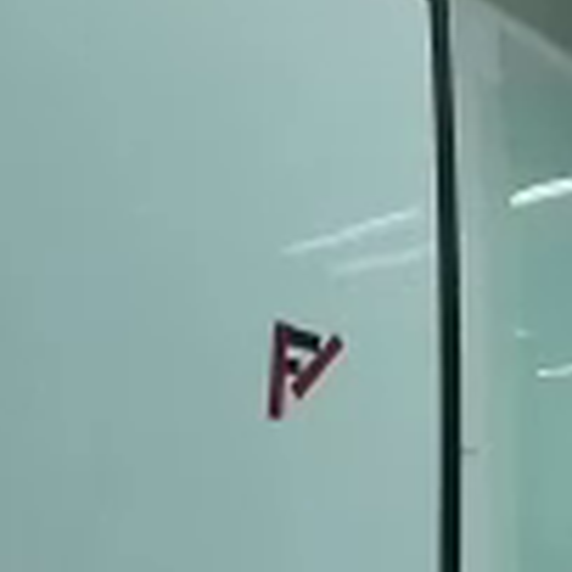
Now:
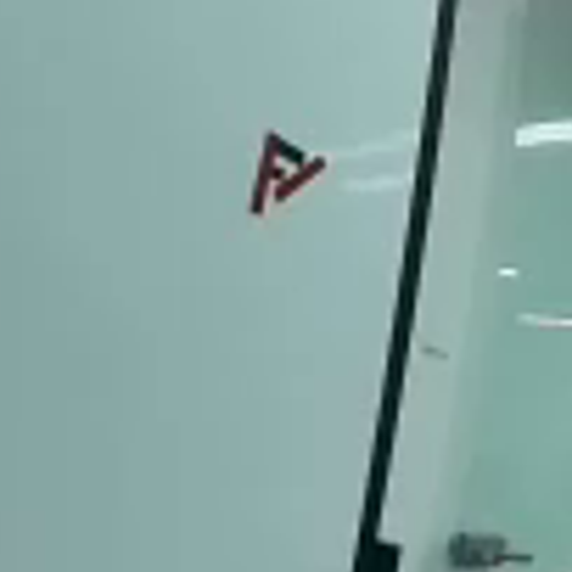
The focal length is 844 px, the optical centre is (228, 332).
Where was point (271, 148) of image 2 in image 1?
[282, 339]
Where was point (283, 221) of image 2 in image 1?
[305, 412]
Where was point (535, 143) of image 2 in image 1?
[526, 204]
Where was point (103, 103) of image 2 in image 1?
[86, 315]
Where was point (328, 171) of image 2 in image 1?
[344, 334]
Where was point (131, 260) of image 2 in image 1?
[143, 487]
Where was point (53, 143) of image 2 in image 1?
[35, 373]
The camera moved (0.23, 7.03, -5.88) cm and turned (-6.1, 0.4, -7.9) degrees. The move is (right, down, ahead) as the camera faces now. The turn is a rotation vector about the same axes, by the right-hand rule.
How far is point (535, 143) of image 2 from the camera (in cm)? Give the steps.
In image 1: (526, 204)
Lens distortion: too large to triangulate
Depth ~ 203.7 cm
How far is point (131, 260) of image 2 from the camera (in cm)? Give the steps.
In image 1: (143, 487)
Lens distortion: small
Corrected for the turn = (143, 487) rotated by (6.1, -0.4, 7.9) degrees = (124, 383)
Shift in y = 383 - 260 = 123 px
Pixels from centre = 383 - 332 = 51 px
Depth = (focal length * move down - pixels from centre * move ahead) / shift = (844 * 7.03 - 51 * (-5.88)) / 123 = (5933.32 - (-299.88)) / 123 = 6233.2 / 123 = 50.7 cm
